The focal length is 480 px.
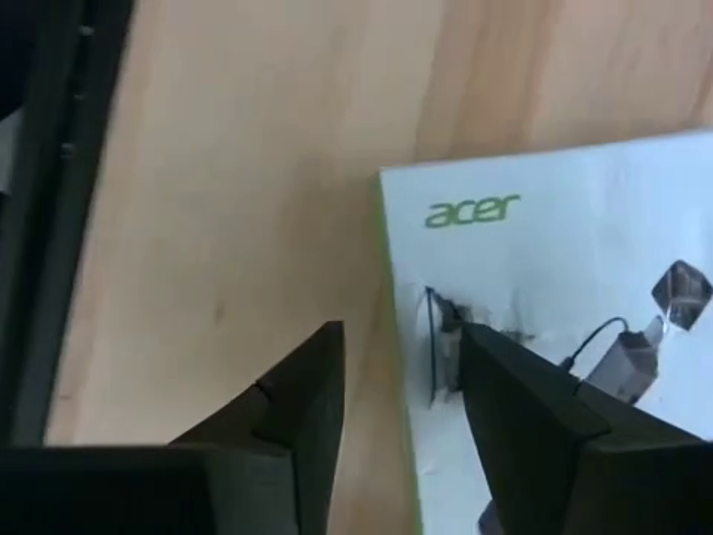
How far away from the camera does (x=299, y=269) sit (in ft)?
0.362

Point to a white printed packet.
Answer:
(591, 311)

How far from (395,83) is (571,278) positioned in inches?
2.21

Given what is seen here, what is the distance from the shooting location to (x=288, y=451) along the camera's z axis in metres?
0.058

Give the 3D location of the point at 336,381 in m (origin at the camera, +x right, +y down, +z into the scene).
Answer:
(-0.004, 0.020, 0.088)

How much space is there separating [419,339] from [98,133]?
83 millimetres

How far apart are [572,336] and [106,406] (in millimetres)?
104

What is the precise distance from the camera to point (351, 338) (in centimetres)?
11.2

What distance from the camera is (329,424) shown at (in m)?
0.082

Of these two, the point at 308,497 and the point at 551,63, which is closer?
the point at 308,497

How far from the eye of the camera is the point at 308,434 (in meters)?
0.066

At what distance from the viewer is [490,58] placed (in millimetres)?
107

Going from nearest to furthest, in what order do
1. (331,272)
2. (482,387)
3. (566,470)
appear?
(566,470) → (482,387) → (331,272)

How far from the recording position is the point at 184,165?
0.355 feet

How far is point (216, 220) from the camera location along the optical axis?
10.9cm

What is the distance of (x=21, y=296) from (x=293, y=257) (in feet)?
0.203

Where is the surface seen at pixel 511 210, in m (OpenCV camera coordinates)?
(0.031, -0.011, 0.096)

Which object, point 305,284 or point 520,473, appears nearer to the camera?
point 520,473
